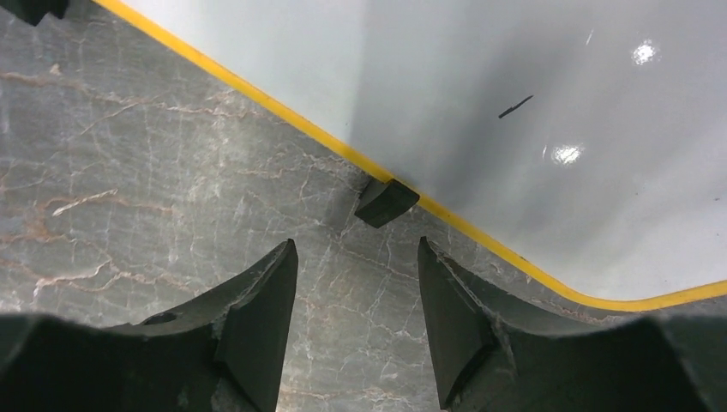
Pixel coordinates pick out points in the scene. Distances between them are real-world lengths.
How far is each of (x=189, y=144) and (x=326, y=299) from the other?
0.326 ft

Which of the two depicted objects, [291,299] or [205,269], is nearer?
[291,299]

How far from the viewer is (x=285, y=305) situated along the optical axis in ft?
0.40

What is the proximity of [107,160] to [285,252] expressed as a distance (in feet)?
0.36

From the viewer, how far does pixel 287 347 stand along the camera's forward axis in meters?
0.20

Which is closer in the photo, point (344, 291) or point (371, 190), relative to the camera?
point (371, 190)

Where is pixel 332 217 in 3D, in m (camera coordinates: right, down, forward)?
(-0.014, 0.005, 0.179)

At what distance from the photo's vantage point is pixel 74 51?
6.22 inches

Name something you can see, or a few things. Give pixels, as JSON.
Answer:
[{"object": "short black stroke", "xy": [515, 107]}]

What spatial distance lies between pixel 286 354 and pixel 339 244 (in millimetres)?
69

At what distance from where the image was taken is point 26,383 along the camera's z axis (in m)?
0.03

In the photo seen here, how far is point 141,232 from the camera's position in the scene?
0.18 m

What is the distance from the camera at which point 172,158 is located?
6.71 inches

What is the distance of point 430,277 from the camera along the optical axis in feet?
0.39

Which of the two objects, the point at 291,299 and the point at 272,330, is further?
the point at 291,299

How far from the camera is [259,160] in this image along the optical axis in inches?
6.75

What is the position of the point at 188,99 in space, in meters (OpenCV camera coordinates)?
(-0.077, -0.048, 0.164)

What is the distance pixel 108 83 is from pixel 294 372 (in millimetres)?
168
